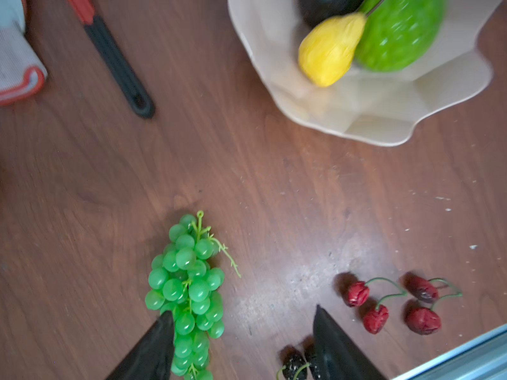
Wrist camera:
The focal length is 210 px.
1. To push the fruit bowl at (371, 108) off the nearer of the photo's left and right edges, which side of it do I poke, right or left?
Left
2. Were the fruit bowl at (371, 108) exchanged with an item placed at the very middle of the picture, in which direction, right or left, would the item be carried?
Right
